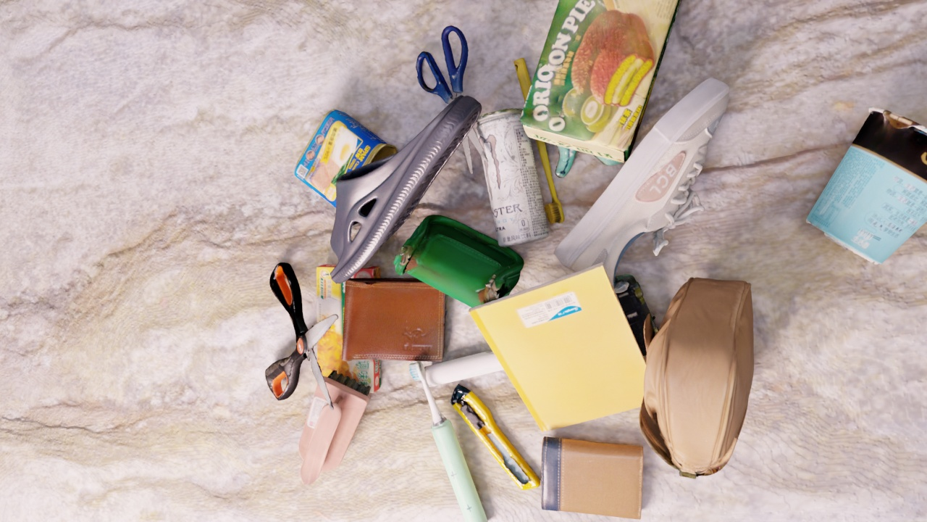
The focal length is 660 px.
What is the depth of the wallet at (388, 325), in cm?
79.3
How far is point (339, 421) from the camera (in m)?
0.779
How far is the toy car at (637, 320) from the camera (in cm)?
72.8
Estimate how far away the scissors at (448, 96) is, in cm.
74.9
